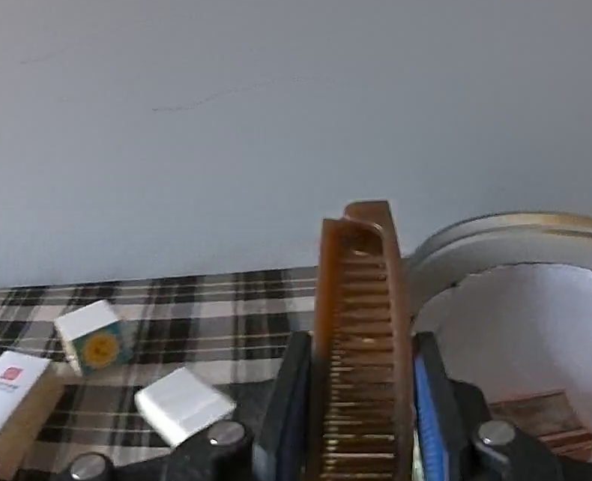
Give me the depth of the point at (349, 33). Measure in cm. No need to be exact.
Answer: 31 cm
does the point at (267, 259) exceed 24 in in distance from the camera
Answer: no
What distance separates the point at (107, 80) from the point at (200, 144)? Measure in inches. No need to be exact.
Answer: 3 in
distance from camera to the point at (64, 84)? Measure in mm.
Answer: 303 mm
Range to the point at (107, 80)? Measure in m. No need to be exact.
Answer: 0.31 m
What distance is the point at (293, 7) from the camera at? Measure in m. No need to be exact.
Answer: 0.30 m
